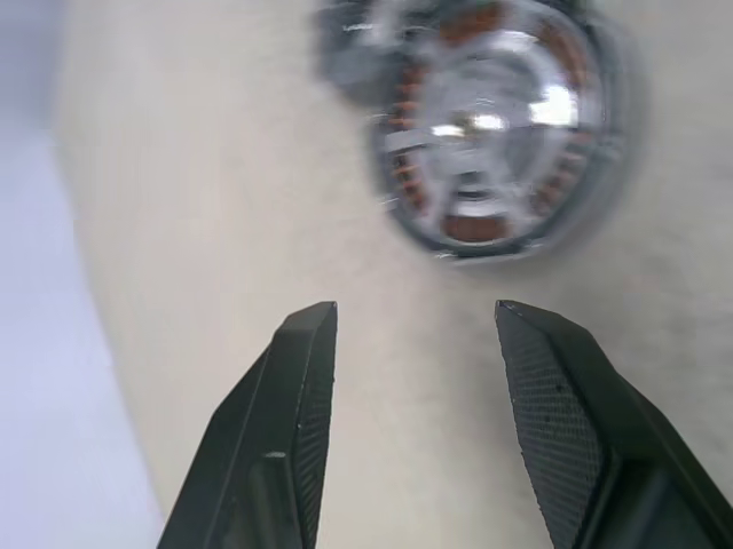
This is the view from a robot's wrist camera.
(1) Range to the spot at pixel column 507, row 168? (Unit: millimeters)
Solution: 149 millimetres
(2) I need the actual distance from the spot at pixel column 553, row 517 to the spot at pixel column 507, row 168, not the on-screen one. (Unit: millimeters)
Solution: 108 millimetres
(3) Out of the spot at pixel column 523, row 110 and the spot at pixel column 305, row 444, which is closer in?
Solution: The spot at pixel column 305, row 444
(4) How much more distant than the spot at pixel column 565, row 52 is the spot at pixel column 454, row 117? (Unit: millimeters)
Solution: 24 millimetres
